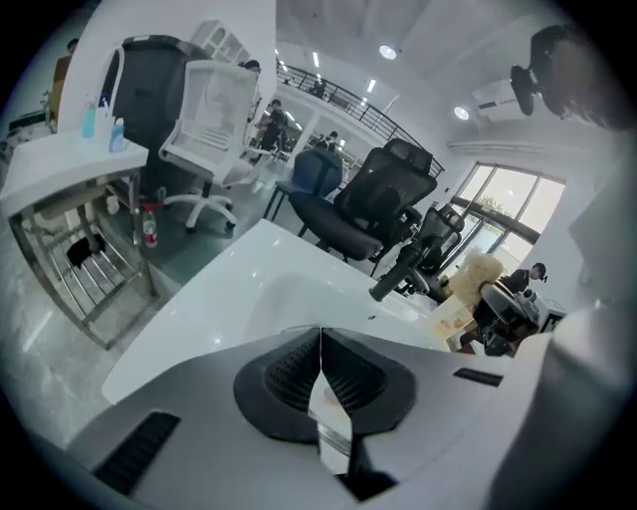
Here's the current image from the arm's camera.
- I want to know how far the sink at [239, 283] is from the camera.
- 20.7 cm
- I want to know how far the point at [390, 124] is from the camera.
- 408.2 cm
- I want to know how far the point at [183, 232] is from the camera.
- 73.8 cm
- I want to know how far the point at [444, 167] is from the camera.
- 440.7 cm
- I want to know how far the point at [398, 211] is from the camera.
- 89.0 cm
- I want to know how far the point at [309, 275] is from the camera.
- 30.6 cm
